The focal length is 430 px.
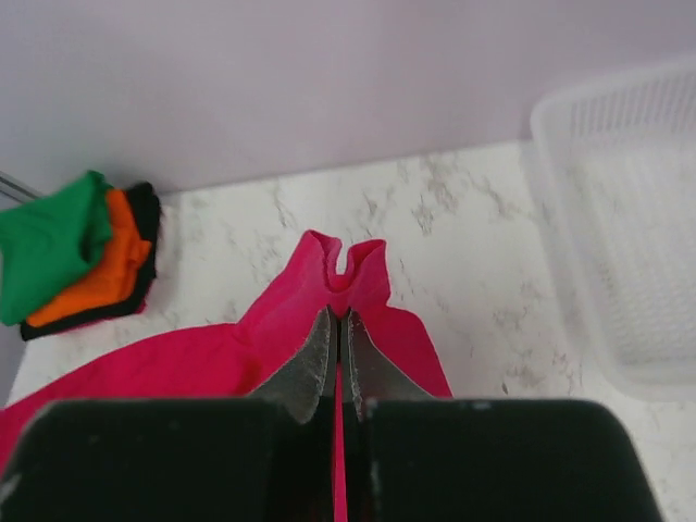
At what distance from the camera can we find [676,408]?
0.426 m

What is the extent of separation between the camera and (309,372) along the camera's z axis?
0.091 m

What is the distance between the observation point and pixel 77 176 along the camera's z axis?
768 mm

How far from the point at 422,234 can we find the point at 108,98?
0.473m

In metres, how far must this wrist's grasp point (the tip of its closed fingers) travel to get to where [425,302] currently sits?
0.422

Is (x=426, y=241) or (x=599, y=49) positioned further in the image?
(x=426, y=241)

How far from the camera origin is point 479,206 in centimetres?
58.5

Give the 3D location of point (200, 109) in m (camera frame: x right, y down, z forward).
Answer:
(-0.202, -0.212, 0.588)

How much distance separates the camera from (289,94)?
55.2 cm

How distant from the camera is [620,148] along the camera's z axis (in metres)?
0.543

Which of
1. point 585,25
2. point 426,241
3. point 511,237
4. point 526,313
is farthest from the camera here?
point 426,241

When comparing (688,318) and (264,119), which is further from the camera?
(264,119)

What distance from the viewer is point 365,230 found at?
63.0cm

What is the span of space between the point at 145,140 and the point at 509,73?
0.534 m

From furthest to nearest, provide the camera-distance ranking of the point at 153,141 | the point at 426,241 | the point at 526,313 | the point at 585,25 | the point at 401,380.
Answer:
the point at 153,141 > the point at 426,241 > the point at 526,313 > the point at 585,25 > the point at 401,380

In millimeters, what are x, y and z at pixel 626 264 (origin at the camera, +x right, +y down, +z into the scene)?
(328, 3, 491)

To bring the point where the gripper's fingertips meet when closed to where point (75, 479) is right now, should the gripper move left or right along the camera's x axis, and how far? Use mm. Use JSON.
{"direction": "left", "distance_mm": 18}

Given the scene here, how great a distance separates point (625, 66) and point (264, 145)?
0.478m

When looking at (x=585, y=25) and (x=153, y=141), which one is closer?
(x=585, y=25)

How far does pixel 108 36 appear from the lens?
48.5 cm

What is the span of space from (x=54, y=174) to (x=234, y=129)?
392 millimetres

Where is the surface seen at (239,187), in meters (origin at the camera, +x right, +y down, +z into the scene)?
(-0.187, -0.131, 0.750)

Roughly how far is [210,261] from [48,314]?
255 millimetres

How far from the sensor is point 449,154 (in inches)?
24.89

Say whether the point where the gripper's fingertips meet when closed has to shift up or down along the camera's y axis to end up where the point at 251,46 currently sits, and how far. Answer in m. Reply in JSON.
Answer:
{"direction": "up", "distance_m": 0.269}

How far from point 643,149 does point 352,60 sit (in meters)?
0.384

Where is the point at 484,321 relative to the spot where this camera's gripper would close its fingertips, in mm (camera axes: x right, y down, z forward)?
(172, 52, 373)
